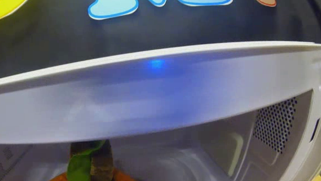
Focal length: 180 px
Operator: How far back from the lens is the food at column 91, row 180? Measure in cm. No need to be exact.
Robot: 10
Operator: In this picture, how far from the camera is the point at column 5, row 36? Measure in cm. No need to be exact.
Robot: 30
Operator: Kindly provide the distance between the food at column 91, row 180 and the point at column 99, row 14. Measure in cm. No need to be exact.
Robot: 36
Operator: I need to know: is the point at column 69, row 34 over 20 cm from the camera?
Robot: yes
Operator: Please report the distance between the lens and the point at column 157, row 165. Measure in cm. No need to be exact.
Robot: 28
Operator: Quick one: depth of the point at column 99, row 14? Measure in cm. No need to be exact.
Robot: 34
Operator: Find the depth of the point at column 31, row 15. Measure in cm. No need to be exact.
Robot: 31
Operator: Looking at this photo, what's the depth of the point at column 153, row 153? Measure in cm. No need to be exact.
Robot: 31
